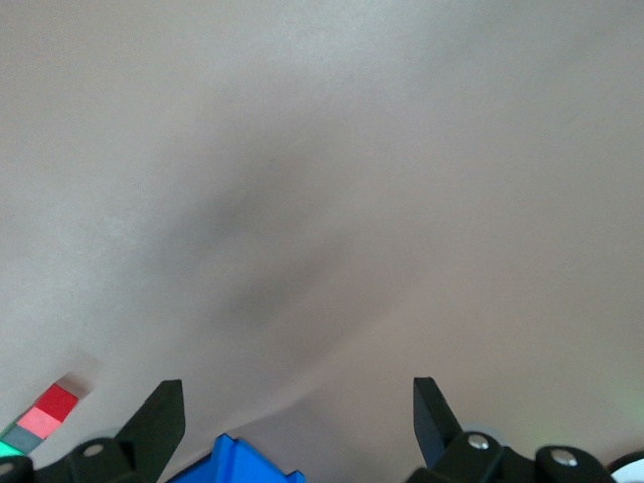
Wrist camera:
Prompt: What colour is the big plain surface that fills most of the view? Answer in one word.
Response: Grey

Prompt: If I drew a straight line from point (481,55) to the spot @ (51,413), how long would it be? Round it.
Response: 58 centimeters

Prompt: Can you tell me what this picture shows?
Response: A robot gripper's black fingers reach in over a plain, pale surface, with a blue object and some colourful blocks near the bottom edge.

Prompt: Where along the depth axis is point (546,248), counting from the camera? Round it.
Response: 42 centimeters

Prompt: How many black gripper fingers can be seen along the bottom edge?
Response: Two

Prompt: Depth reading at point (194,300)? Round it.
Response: 42 centimeters

